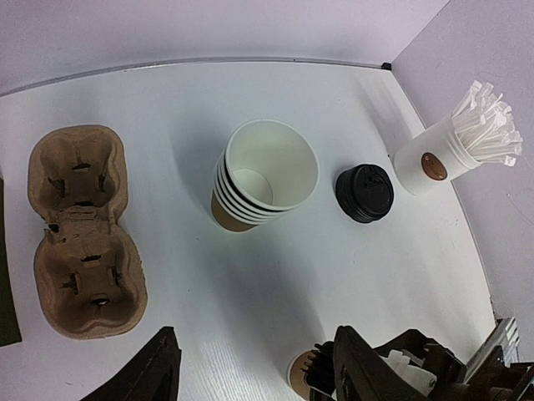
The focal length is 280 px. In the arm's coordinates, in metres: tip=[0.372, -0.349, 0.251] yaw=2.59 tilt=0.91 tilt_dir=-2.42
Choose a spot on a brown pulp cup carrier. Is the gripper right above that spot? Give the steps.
Brown pulp cup carrier: pixel (89, 277)
Where the gripper would land: (185, 319)
Offset right in the picture ≈ -0.109 m
Offset up in the picture ≈ 0.033 m
Picture right, in the arm's axes = (cos(yaw), sin(yaw)) = (cos(2.59), sin(2.59)) = (-0.852, 0.524)
Picture up, in the arm's axes = (-sin(yaw), cos(yaw)) = (-0.524, -0.852)
Move = offset right × picture right + offset up × picture up = -0.109 × (-0.852, 0.524) + 0.033 × (-0.524, -0.852) = (0.076, -0.085) m
New position = tip + move = (0.372, -0.349) + (0.076, -0.085) = (0.448, -0.434) m
Distance to move = √(0.076² + (-0.085)²) = 0.114 m
Lined up (within 0.02 m)? 0.114 ≥ 0.02, so no
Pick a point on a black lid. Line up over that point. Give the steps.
Black lid: pixel (364, 188)
Where the gripper would land: (185, 319)
Offset right in the picture ≈ 0.239 m
Offset up in the picture ≈ 0.184 m
Picture right, in the arm's axes = (cos(yaw), sin(yaw)) = (cos(2.59), sin(2.59)) = (-0.852, 0.524)
Picture up, in the arm's axes = (-sin(yaw), cos(yaw)) = (-0.524, -0.852)
Move = offset right × picture right + offset up × picture up = 0.239 × (-0.852, 0.524) + 0.184 × (-0.524, -0.852) = (-0.300, -0.032) m
New position = tip + move = (0.372, -0.349) + (-0.300, -0.032) = (0.072, -0.381) m
Distance to move = √((-0.300)² + (-0.032)²) = 0.302 m
Lined up before the move (within 0.02 m)? 0.302 ≥ 0.02, so no
